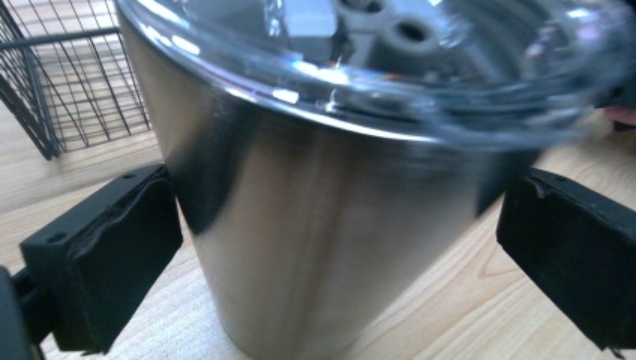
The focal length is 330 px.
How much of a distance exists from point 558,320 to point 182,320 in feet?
0.689

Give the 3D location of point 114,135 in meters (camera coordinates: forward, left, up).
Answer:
(0.228, 0.144, 0.031)

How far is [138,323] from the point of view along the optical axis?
0.160 metres

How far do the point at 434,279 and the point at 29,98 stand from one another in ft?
0.982

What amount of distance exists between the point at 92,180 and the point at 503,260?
266 millimetres

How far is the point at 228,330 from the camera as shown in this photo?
14.8 centimetres

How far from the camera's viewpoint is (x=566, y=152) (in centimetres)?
27.8

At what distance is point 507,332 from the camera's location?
0.180 metres

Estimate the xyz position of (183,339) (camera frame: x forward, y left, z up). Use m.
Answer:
(0.158, 0.066, -0.078)

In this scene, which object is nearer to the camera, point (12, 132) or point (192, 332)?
point (192, 332)

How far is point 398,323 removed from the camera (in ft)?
0.576

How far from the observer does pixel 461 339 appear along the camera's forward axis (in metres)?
0.174

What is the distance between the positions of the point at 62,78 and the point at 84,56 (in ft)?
0.104

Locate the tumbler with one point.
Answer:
(323,225)

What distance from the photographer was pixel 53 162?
0.687 ft

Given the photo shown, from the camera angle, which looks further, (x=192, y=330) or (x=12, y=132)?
(x=12, y=132)

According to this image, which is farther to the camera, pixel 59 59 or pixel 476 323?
pixel 59 59

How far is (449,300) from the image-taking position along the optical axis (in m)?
0.186
